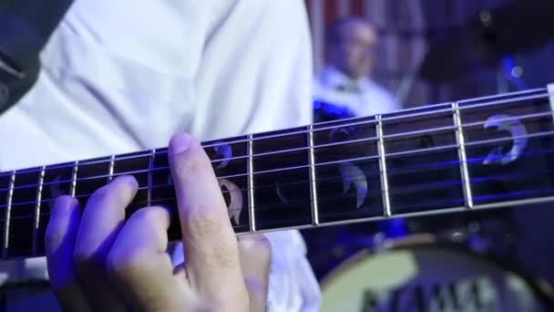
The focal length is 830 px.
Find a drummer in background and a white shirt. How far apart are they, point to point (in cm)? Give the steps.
Drummer in background: at (352, 71), depth: about 392.7 cm
White shirt: at (353, 93), depth: about 376.3 cm
Difference in the image plane: about 11.7 cm
Depth difference = 392.7 - 376.3 = 16.4 cm
Distance = sqrt(difference in the image plane^2 + depth difference^2) = sqrt(11.7^2 + 16.4^2) = 20.1 cm
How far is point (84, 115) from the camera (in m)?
2.020
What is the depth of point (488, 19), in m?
3.459
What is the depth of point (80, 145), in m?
2.014
